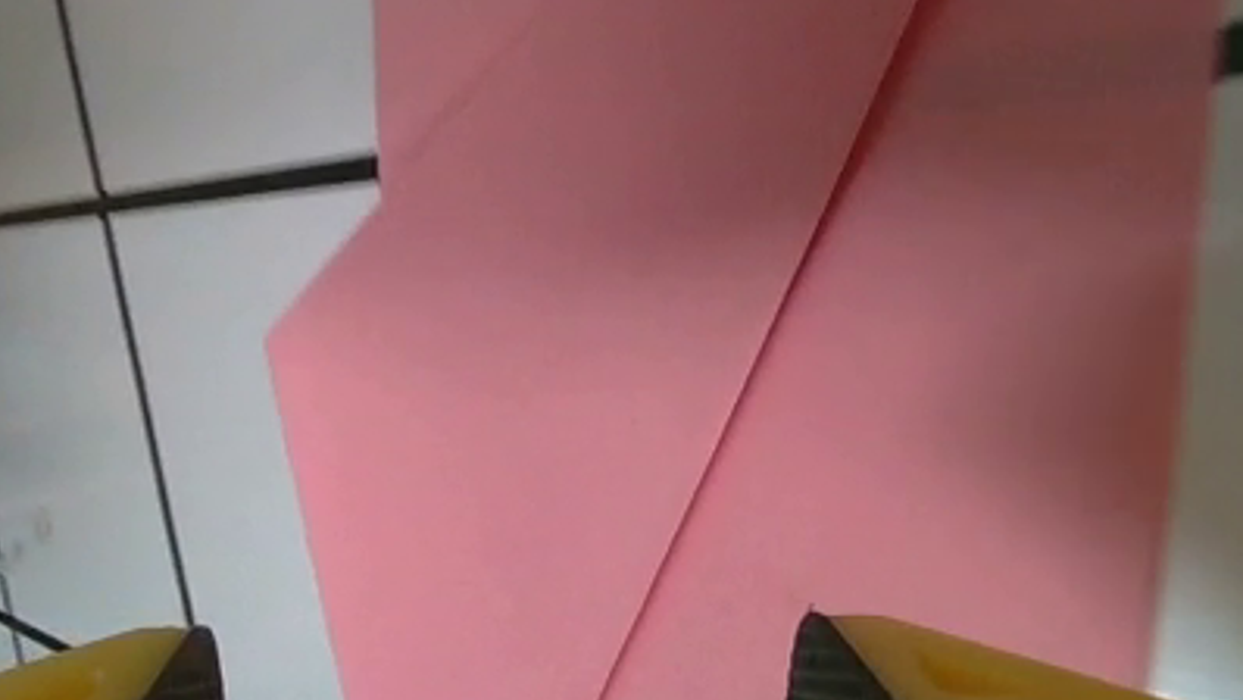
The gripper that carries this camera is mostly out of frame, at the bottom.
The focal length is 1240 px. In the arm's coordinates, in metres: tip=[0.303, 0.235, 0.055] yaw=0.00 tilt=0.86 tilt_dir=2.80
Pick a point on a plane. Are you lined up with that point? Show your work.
Plane: pixel (794, 310)
Going straight down, the gripper lands at: (824, 515)
Gap right in the picture ≈ -0.003 m
Gap up in the picture ≈ 0.020 m
Picture right, in the arm's axes = (cos(yaw), sin(yaw)) = (cos(0.00), sin(0.00)) = (1.000, 0.000)
Picture up, in the arm's axes = (-sin(yaw), cos(yaw)) = (0.000, 1.000)
Move = gap right × picture right + gap up × picture up = -0.003 × (1.000, 0.000) + 0.020 × (0.000, 1.000) = (-0.003, 0.020) m
Target = tip + move = (0.303, 0.235) + (-0.003, 0.020) = (0.300, 0.255) m
Length of the move = √((-0.003)² + 0.020²) = 0.02022 m
Lined up (within 0.02 m)? 0.02022 ≥ 0.02, so no
